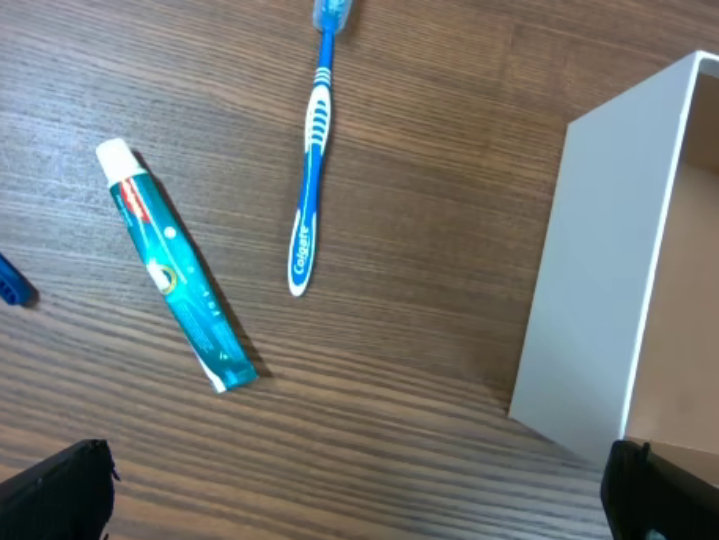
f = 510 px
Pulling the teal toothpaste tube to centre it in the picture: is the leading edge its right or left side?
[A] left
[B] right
[B] right
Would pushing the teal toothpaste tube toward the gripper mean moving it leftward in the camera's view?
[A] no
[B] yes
[A] no
